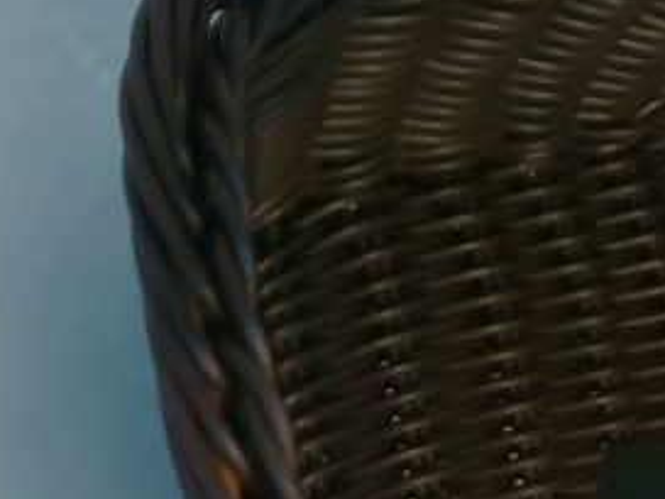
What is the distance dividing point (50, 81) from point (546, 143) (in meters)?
0.087

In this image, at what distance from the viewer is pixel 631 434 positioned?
232 millimetres

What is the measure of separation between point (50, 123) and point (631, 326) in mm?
110

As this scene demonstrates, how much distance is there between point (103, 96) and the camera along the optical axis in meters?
0.221

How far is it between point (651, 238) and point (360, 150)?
0.197 feet

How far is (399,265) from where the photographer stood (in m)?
0.221

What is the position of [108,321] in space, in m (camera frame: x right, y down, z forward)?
(-0.037, 0.012, 0.222)

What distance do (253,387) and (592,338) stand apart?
103 millimetres

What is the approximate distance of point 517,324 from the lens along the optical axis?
226 millimetres

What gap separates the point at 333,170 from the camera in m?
0.215

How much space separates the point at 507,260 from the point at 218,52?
0.312 feet

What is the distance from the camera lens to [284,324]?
215 mm

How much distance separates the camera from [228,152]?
14.4 cm

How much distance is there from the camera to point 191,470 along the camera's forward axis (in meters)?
0.147

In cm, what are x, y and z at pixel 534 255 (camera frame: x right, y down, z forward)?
(3.6, 0.1, 22.7)

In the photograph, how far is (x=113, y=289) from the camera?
0.222 metres

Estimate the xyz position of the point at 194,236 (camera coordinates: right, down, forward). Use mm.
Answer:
(-15, -2, 144)

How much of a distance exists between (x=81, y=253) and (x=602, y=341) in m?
0.093
